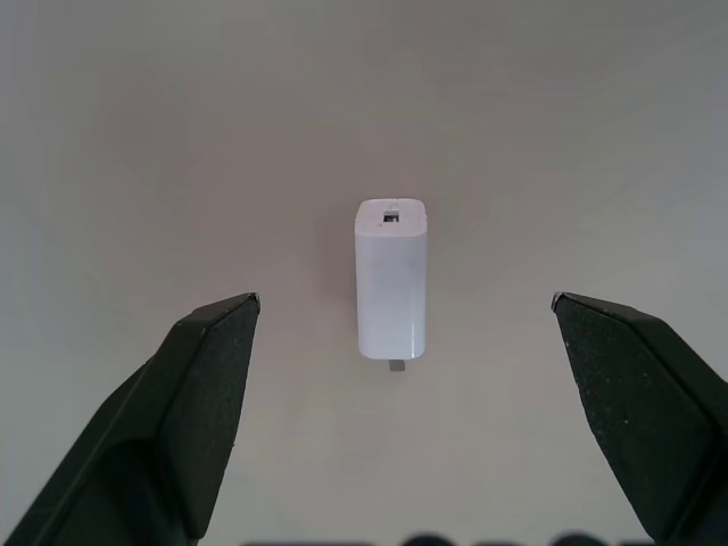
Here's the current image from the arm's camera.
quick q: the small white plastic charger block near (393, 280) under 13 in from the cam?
yes
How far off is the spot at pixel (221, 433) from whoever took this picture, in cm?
7.7 cm
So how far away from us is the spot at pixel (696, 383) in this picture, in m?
0.064 m
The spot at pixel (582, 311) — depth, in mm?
91 mm
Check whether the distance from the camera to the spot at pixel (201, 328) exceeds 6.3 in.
no
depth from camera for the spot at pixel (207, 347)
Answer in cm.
7.2 cm
